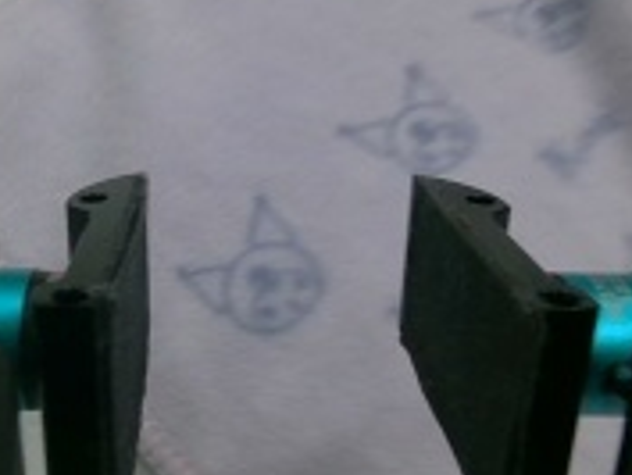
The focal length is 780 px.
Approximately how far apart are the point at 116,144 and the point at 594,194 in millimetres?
108

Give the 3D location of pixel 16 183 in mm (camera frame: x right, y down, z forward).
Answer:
(-64, -11, 158)

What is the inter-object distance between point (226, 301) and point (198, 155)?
3.5cm

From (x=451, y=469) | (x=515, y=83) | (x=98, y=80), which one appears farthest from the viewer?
(x=515, y=83)

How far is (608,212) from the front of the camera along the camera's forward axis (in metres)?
0.183

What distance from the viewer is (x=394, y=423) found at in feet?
0.496

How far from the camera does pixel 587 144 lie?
7.51 inches

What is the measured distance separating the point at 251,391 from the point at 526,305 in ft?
0.269

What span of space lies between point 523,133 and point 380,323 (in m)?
0.062

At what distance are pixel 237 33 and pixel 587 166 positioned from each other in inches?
3.44

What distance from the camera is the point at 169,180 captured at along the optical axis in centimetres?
16.5

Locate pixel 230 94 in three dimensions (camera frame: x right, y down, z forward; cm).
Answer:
(-2.0, -3.3, 17.9)

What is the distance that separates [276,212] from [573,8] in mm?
104

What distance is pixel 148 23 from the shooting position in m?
0.184

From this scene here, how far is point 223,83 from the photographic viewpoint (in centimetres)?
18.0

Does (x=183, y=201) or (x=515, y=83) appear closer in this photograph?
(x=183, y=201)

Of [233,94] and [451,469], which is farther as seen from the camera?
[233,94]

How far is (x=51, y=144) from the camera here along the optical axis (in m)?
0.164

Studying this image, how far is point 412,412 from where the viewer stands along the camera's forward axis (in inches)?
6.02

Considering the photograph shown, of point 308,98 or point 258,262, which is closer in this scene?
point 258,262

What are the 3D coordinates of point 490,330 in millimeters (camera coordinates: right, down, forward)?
(18, 9, 84)

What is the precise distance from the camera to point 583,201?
0.183 m

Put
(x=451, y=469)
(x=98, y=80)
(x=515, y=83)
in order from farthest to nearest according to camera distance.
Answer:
(x=515, y=83), (x=98, y=80), (x=451, y=469)
